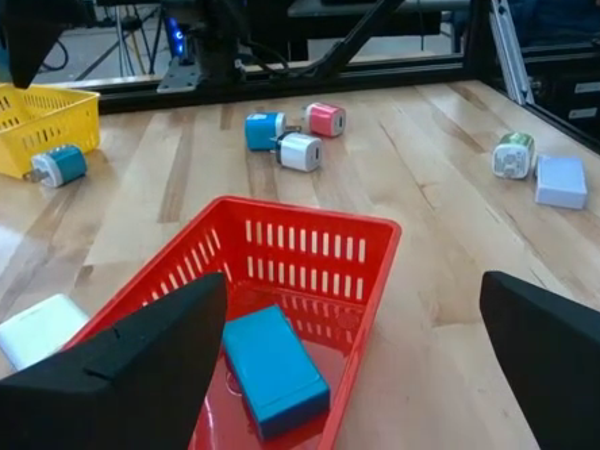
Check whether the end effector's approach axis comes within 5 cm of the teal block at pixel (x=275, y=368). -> No.
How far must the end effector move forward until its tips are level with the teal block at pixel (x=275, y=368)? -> Approximately 7 cm.
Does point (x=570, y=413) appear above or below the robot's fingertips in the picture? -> Below.
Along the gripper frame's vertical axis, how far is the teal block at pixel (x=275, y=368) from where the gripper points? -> Down: 8 cm.
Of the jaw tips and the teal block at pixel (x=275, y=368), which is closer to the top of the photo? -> The jaw tips.
